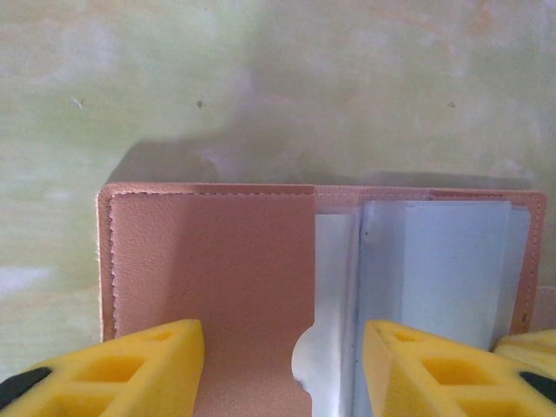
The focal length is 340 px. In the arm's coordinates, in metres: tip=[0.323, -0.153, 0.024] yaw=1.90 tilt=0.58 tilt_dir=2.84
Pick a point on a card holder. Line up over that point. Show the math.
Card holder: at (217, 287)
Going straight down, the gripper lands at: (277, 310)
Offset right in the picture ≈ -0.016 m
Offset up in the picture ≈ 0.009 m
Picture right, in the arm's axes = (cos(yaw), sin(yaw)) = (cos(1.90), sin(1.90)) = (-0.323, 0.946)
Picture up, in the arm's axes = (-sin(yaw), cos(yaw)) = (-0.946, -0.323)
Move = offset right * picture right + offset up * picture up = -0.016 * (-0.323, 0.946) + 0.009 * (-0.946, -0.323) = (-0.003, -0.018) m
Goal = tip + move = (0.323, -0.153) + (-0.003, -0.018) = (0.320, -0.171) m
Distance to move = sqrt((-0.003)^2 + (-0.018)^2) = 0.018 m
Lined up to begin with (within 0.02 m)? 0.018 < 0.02, so yes
